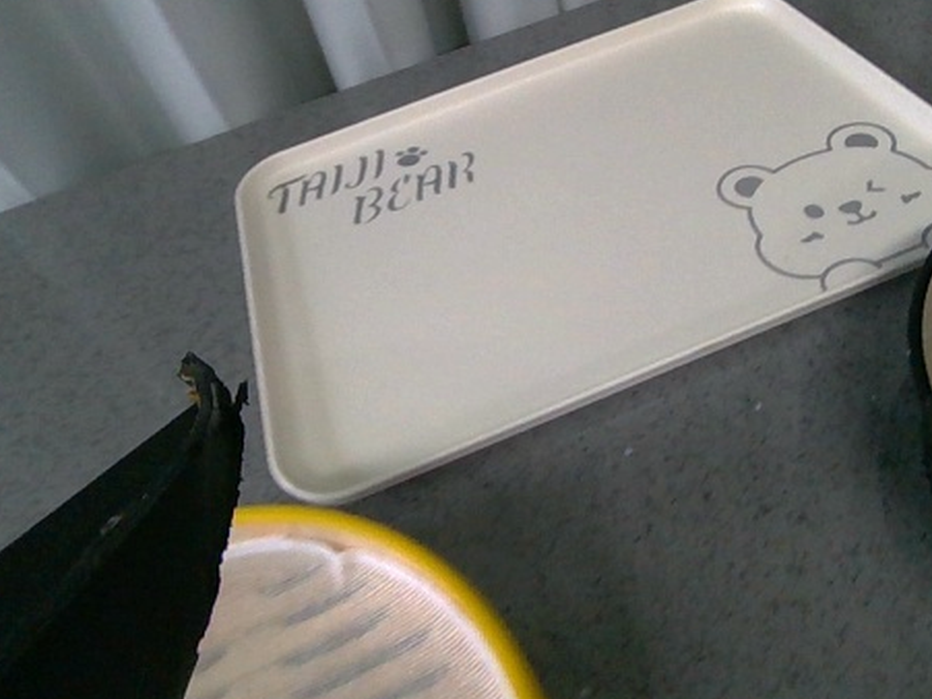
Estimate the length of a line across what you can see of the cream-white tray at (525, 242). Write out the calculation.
Real size ≈ 38.4 cm
Edge pixels: (256, 349), (907, 92)
Size in the image = sqrt((907 - 256)^2 + (349 - 92)^2) = 700 px
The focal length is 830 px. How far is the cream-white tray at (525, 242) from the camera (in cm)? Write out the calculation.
Distance from the camera = focal length * real size / size in the image = 830 * 38.4 / 700 = 45.5 cm
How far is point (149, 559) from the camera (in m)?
0.08
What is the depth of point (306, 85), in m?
0.65
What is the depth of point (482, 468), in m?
0.36
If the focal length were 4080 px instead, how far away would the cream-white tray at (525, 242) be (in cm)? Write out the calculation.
Distance from the camera = focal length * real size / size in the image = 4080 * 38.4 / 700 = 223.8 cm
